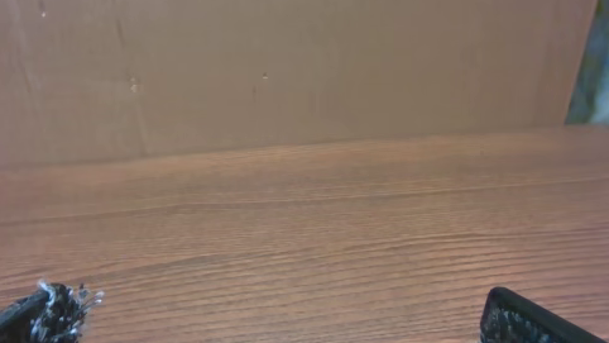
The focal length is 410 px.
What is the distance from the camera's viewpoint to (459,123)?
0.65 m

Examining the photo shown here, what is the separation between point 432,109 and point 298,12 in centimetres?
25.4

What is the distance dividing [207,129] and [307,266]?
312 mm

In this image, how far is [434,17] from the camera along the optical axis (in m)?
0.57

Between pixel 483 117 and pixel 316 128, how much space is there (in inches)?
10.36

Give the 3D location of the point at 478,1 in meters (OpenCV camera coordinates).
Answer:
(0.242, -0.236, 0.572)

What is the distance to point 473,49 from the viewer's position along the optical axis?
603 millimetres

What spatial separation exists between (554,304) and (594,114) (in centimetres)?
46.2

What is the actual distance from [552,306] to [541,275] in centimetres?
3.8

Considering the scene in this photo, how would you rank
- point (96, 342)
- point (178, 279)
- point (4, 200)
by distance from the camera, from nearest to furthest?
point (96, 342)
point (178, 279)
point (4, 200)

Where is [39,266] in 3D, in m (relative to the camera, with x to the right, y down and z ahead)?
(-0.267, 0.096, 0.401)

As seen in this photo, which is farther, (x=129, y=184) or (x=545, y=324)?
(x=129, y=184)

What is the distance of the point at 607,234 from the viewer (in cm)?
41.9

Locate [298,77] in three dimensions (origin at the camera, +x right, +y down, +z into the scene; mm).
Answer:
(-9, -137, 597)

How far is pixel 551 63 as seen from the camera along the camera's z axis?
0.62 m

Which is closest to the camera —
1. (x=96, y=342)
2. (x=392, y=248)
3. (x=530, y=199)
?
(x=96, y=342)

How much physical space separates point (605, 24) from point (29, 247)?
0.81 meters

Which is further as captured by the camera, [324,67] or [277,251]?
[324,67]

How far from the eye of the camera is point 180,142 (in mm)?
624

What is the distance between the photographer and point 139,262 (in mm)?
402

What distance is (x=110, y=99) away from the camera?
58.5 centimetres

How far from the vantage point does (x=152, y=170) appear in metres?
0.58

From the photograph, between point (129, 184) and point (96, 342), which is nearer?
point (96, 342)
